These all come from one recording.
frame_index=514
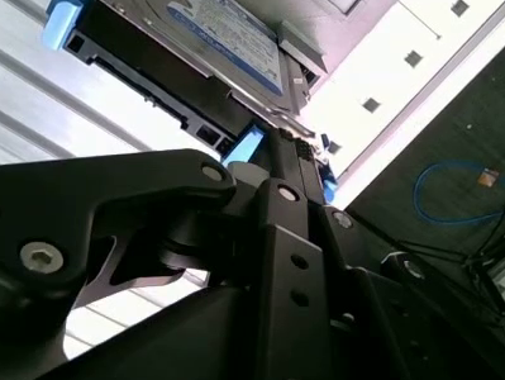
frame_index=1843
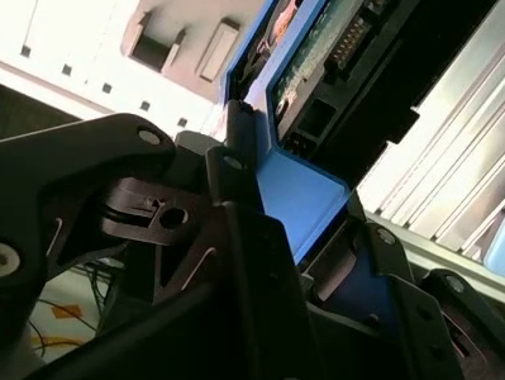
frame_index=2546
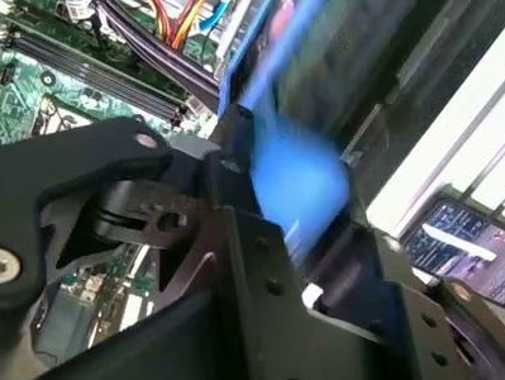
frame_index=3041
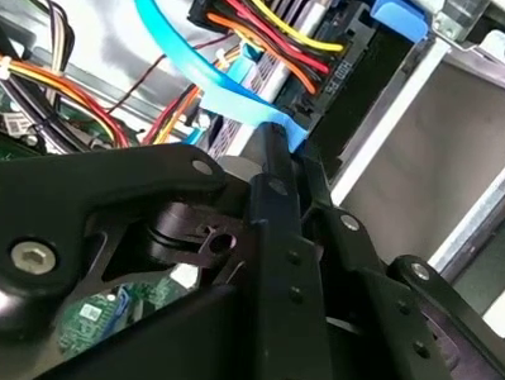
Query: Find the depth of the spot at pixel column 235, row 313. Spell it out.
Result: Eight centimetres
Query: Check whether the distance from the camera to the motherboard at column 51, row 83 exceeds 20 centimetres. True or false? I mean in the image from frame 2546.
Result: True
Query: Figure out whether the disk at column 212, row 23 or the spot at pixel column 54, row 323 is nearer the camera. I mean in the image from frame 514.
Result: The spot at pixel column 54, row 323
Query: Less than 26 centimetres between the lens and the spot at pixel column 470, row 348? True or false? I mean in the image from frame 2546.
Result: True
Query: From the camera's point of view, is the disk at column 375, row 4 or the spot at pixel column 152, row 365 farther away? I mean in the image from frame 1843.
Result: The disk at column 375, row 4
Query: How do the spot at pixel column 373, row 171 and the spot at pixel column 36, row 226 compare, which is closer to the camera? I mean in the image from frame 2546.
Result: The spot at pixel column 36, row 226
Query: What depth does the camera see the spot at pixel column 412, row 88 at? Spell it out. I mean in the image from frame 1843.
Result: Thirteen centimetres
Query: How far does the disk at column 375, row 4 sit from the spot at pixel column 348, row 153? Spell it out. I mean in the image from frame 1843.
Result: Four centimetres
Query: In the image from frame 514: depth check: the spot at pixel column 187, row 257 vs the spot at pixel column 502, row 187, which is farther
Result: The spot at pixel column 502, row 187
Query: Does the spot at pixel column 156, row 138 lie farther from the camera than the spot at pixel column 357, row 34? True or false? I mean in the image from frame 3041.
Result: True
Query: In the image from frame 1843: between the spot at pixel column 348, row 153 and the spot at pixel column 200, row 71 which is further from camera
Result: The spot at pixel column 200, row 71
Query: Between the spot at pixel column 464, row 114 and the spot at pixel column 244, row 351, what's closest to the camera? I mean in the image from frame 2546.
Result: The spot at pixel column 244, row 351
